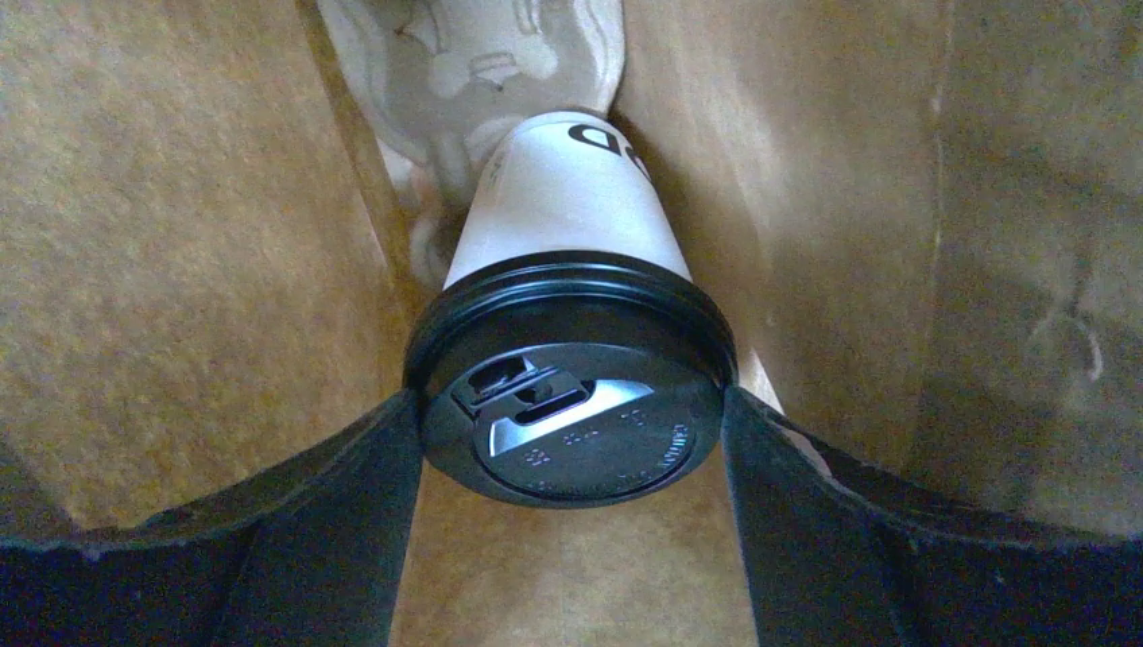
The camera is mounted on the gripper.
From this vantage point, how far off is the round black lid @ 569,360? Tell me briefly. Maybe 11.7 centimetres.
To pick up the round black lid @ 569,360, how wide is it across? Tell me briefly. Around 7.3 centimetres, I'd say.
